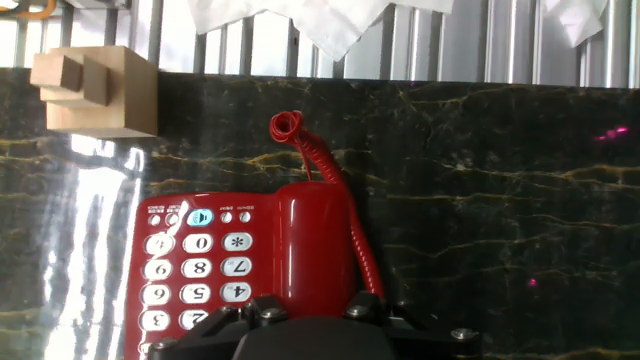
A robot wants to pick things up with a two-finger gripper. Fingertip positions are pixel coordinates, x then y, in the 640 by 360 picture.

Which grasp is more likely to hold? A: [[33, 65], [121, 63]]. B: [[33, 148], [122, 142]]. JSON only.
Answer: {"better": "A", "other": "misses"}

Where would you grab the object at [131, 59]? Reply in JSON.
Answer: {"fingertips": [[62, 30], [73, 137]]}

